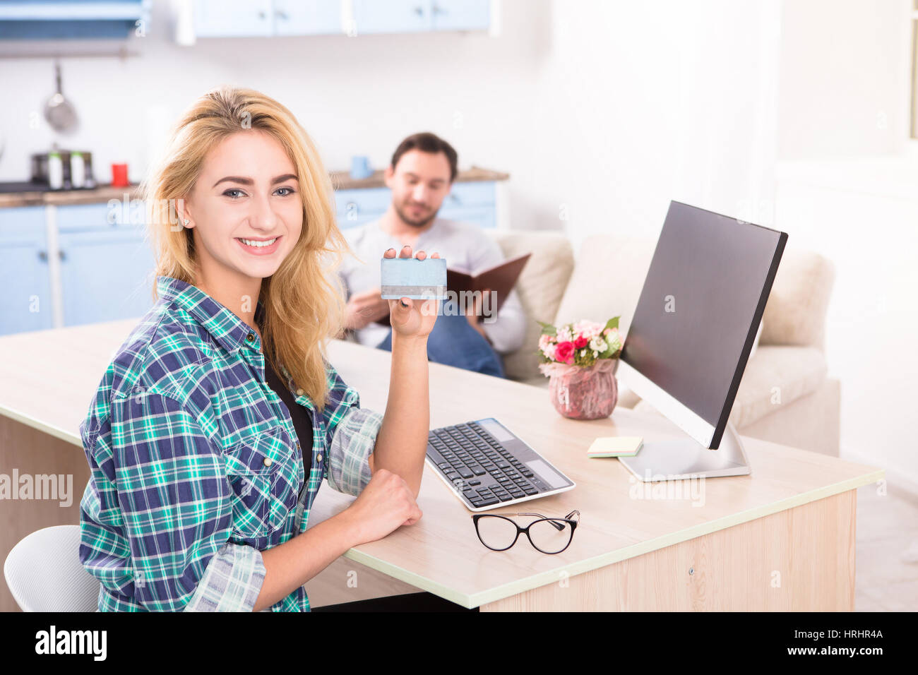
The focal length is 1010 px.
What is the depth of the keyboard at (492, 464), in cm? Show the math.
Edge pixels: (430, 432), (575, 485)
True size ≈ 25.1 cm
Size in pixels = √((575 - 430)² + (485 - 432)²) = 154 px
Distance from the camera = focal length · true size / size in pixels = 1010 · 25.1 / 154 = 164.6 cm
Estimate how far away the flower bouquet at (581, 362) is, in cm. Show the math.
Edge pixels: (582, 320), (582, 419)
True size ≈ 18.6 cm
Size in pixels = 419 - 320 = 99 px
Distance from the camera = focal length · true size / size in pixels = 1010 · 18.6 / 99 = 189.8 cm
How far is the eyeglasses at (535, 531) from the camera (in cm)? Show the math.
Edge pixels: (474, 529), (578, 524)
True size ≈ 14.2 cm
Size in pixels = √((578 - 474)² + (529 - 524)²) = 104 px
Distance from the camera = focal length · true size / size in pixels = 1010 · 14.2 / 104 = 137.9 cm
